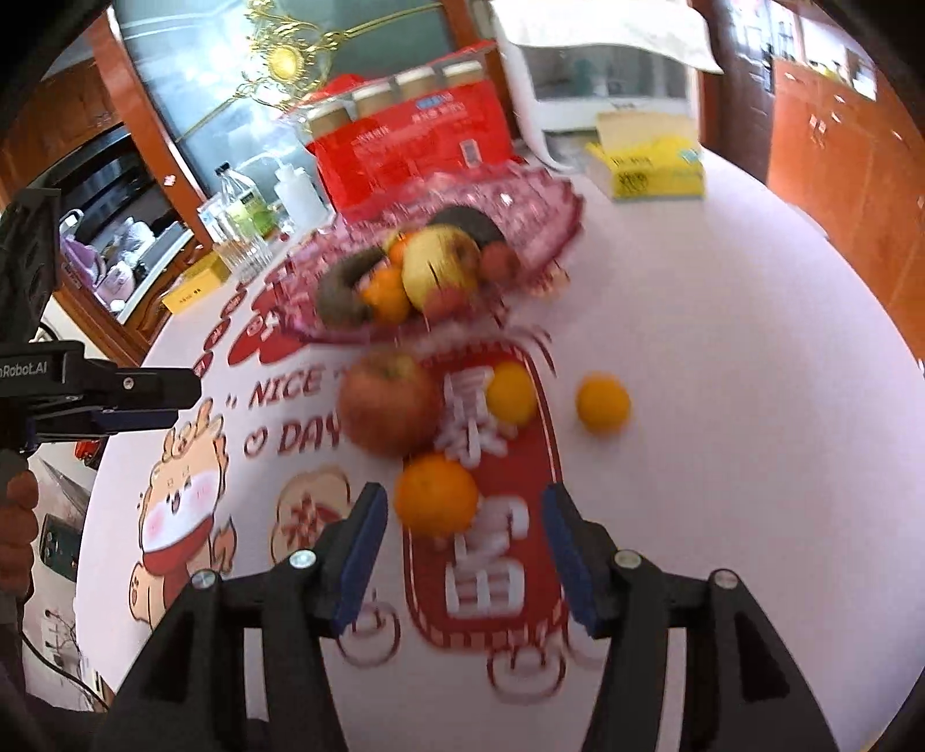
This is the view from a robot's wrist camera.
To get the apple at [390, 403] over to the yellow tissue box at [207, 275], would it have to go right or left in the image?
A: left
B: right
A
Ignoring horizontal offset, is the apple down or up from the yellow tissue box at [207, 275] in the frame?
A: up
B: down
B
For grasp planning: is the width of the apple less than 30 millimetres?
A: No
B: Yes
A
camera-relative depth of the yellow tissue box at [207, 275] versus the apple: closer or farther?
A: closer
B: farther
B
